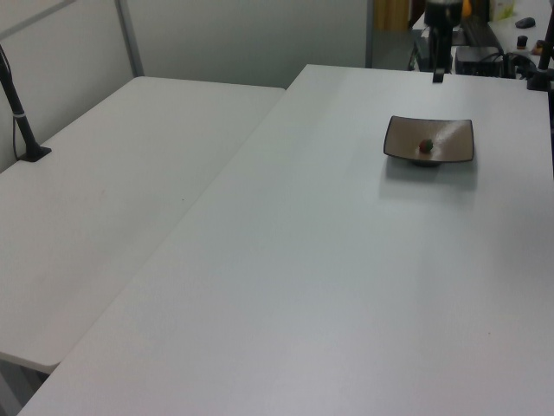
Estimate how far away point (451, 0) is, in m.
1.063
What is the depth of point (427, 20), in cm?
111.7
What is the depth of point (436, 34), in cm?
111.4
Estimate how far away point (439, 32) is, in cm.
111.0
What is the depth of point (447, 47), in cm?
109.5
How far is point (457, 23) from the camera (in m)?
1.107
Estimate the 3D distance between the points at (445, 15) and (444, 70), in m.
0.115
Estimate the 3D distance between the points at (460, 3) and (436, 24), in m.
0.060
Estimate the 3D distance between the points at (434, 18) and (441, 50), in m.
0.068
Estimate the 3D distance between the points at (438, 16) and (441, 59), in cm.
8.7
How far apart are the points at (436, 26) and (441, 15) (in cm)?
2.4
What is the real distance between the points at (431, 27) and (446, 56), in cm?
7.1
